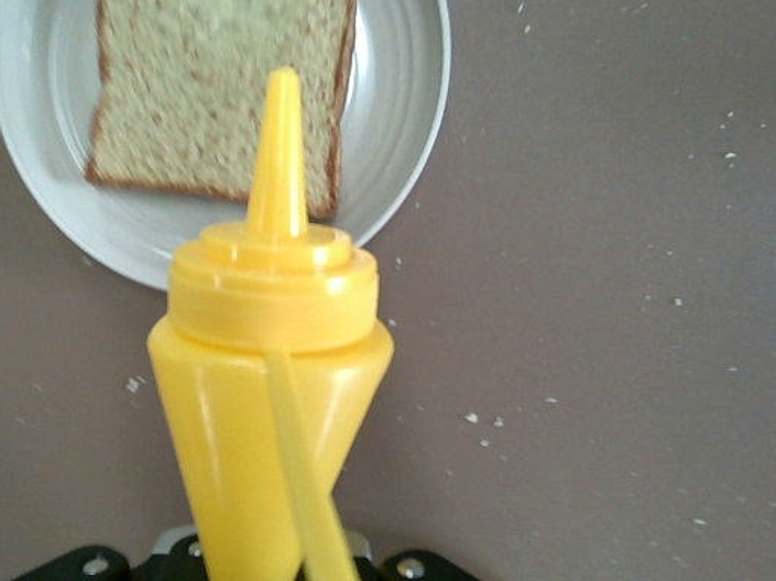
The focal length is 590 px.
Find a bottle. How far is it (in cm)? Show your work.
Pixel: (274, 281)
Endpoints: (159, 322), (368, 404)
Size in pixels = √((368 - 159)² + (404 - 322)²) = 225 px
True size ≈ 3.7 cm
Distance = focal length · true size / size in pixels = 590 · 3.7 / 225 = 9.7 cm
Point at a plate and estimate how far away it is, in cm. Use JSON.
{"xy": [41, 35], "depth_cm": 26.0}
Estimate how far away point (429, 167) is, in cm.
27.1
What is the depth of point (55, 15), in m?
0.26
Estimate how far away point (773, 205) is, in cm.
25.7
